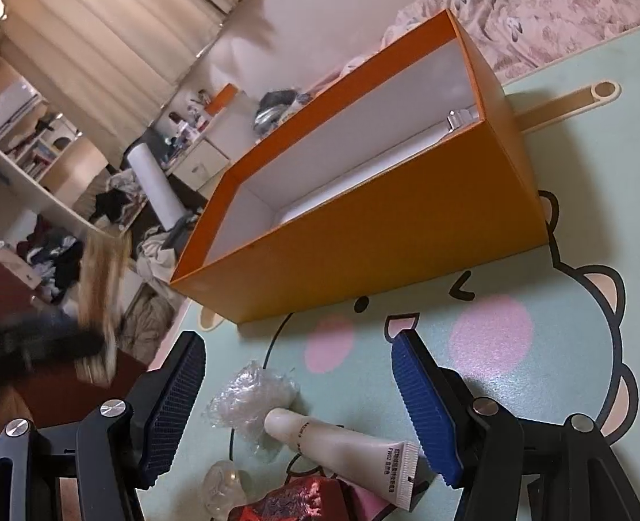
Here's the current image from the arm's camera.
Need depth of the white squeeze tube from the camera. I need it in cm.
=> 12.7
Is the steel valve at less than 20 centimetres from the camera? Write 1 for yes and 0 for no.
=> not found
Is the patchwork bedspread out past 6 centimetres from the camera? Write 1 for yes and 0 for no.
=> not in this picture
